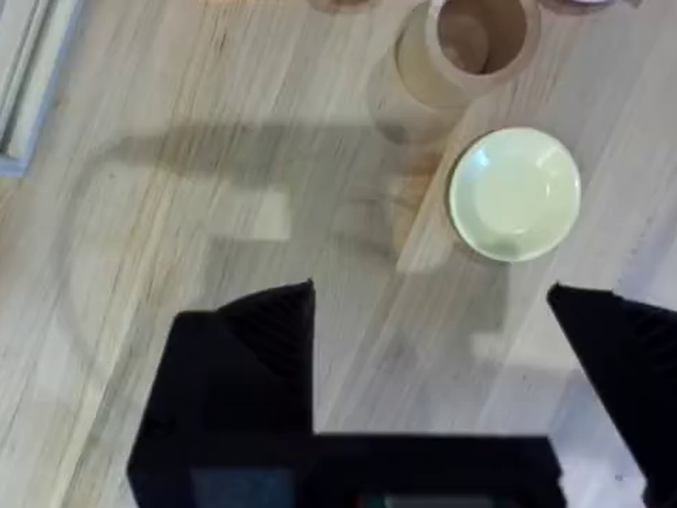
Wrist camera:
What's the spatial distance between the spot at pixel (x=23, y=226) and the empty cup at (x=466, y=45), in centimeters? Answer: 28.2 centimeters
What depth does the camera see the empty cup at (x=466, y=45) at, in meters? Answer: 0.306 meters
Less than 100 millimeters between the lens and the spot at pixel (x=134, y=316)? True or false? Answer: False
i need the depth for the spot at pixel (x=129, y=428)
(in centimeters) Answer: 31.7 centimeters
